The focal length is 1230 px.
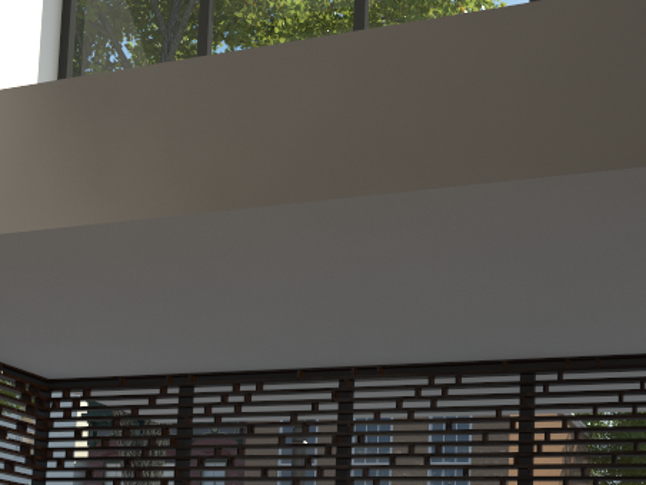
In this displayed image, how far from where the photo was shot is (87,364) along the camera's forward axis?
6.07 metres

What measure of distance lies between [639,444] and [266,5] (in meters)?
2.99

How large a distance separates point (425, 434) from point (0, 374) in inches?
84.2

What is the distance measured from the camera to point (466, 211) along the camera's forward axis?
3.73 metres

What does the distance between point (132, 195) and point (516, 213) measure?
1.17 meters

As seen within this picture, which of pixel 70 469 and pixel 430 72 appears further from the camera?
pixel 70 469

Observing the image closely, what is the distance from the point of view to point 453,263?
4.25m

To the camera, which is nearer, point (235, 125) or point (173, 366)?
point (235, 125)

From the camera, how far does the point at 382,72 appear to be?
3.72 m

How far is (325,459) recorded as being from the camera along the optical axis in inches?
232

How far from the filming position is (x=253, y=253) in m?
4.20

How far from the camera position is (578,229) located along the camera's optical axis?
387cm

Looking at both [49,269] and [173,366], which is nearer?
[49,269]

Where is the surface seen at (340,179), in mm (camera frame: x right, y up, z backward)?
(48, 172, -3670)

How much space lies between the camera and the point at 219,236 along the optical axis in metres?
4.03

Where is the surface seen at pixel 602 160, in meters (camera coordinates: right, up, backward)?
(0.73, 0.20, -3.41)

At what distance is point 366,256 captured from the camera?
4.19 metres

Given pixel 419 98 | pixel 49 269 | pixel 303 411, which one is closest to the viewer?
pixel 419 98

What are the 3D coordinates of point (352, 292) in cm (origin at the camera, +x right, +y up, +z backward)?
(11, -19, -463)

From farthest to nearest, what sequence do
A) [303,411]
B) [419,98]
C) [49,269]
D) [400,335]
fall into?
[303,411]
[400,335]
[49,269]
[419,98]

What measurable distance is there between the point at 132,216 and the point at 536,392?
7.85 feet

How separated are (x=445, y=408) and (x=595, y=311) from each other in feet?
3.68

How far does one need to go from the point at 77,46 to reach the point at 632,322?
366cm
